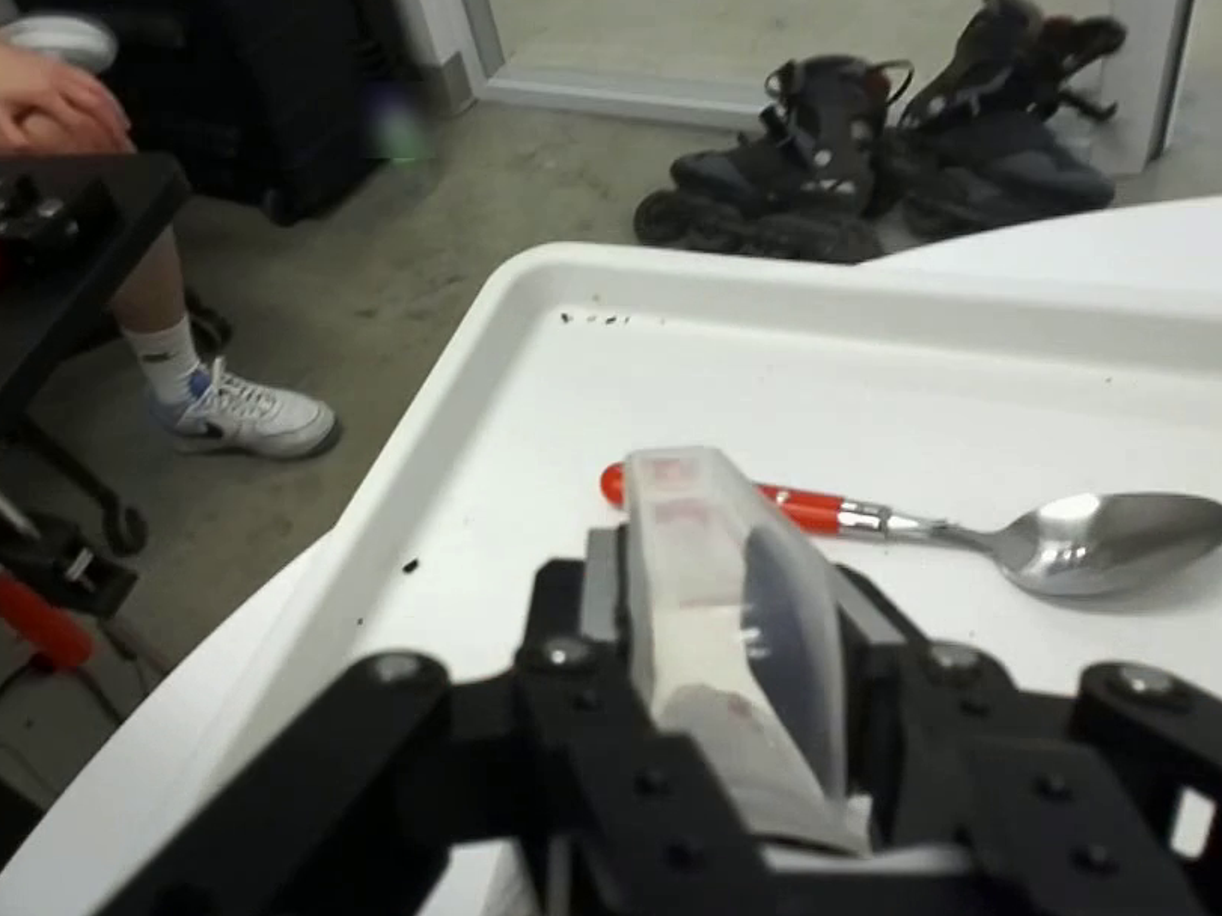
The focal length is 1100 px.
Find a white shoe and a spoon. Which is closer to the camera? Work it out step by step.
White shoe: pixel (255, 419), depth ≈ 169.5 cm
Spoon: pixel (1099, 543), depth ≈ 33.0 cm
Comparison: 33.0 < 169.5
Closer: spoon
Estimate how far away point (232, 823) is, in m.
0.098
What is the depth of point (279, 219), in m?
2.160
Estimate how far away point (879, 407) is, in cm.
40.4
